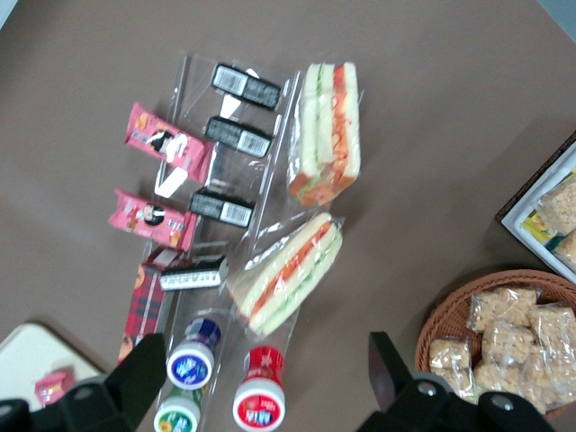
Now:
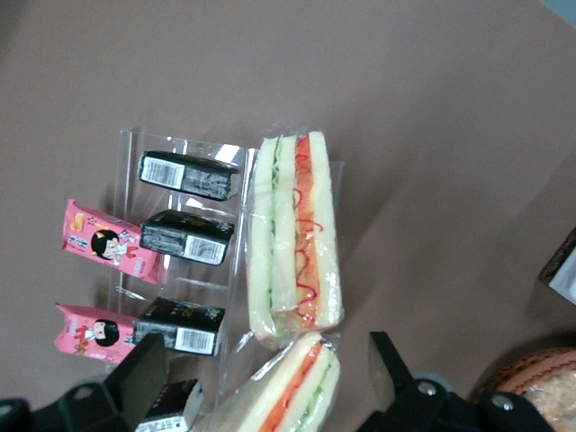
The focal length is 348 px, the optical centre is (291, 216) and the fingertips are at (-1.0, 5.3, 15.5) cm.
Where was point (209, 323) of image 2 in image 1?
[247, 204]
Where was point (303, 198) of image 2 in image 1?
[339, 103]
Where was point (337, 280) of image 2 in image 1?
[358, 152]
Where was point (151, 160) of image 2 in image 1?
[223, 69]
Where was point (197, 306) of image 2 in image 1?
[235, 194]
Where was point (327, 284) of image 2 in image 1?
[352, 152]
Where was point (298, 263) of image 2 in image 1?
[334, 140]
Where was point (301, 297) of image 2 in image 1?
[336, 157]
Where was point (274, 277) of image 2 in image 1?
[318, 144]
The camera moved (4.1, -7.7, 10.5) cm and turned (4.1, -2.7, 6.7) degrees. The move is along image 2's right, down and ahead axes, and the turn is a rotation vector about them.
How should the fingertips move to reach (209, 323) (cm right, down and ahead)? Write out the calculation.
In image 1: (247, 204)
Lens distortion: small
Corrected for the turn = (247, 204) rotated by (-4.1, 2.7, -6.7) degrees = (264, 233)
Disparity in y = 233 - 323 = -90 px
Pixels from centre = 233 - 216 = 17 px
Depth = (focal length × move down - pixels from centre × move ahead) / disparity = (348 × (-7.7) - 17 × 10.5) / (-90) = (-2679.6 - 178.5) / (-90) = -2858.1 / (-90) = 31.8 cm
Right of the camera = (x - centre x) × depth / focal length = (209 - 291) × 31.8 / 348 = -7.5 cm
Down from the camera = (y - centre y) × depth / focal length = (323 - 216) × 31.8 / 348 = 9.8 cm
Offset = (right, down, depth) - fingertips = (-7.5, 9.8, 31.8) - (-1.0, 5.3, 15.5) = (-6.5, 4.5, 16.3) cm
Between the fingers? no
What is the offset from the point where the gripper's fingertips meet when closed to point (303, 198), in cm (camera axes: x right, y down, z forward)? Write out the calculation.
In image 1: (339, 103)
Lens distortion: small
Corrected for the turn = (339, 103) rotated by (-4.1, 2.7, -6.7) degrees = (343, 124)
Disparity in y = 124 - 198 = -74 px
Pixels from centre = 124 - 216 = -92 px
Depth = (focal length × move down - pixels from centre × move ahead) / disparity = (348 × (-7.7) - (-92) × 10.5) / (-74) = (-2679.6 - (-966)) / (-74) = -1713.6 / (-74) = 23.2 cm
Right of the camera = (x - centre x) × depth / focal length = (303 - 291) × 23.2 / 348 = 0.8 cm
Down from the camera = (y - centre y) × depth / focal length = (198 - 216) × 23.2 / 348 = -1.2 cm
Offset = (right, down, depth) - fingertips = (0.8, -1.2, 23.2) - (-1.0, 5.3, 15.5) = (1.8, -6.5, 7.7) cm
Between the fingers? no
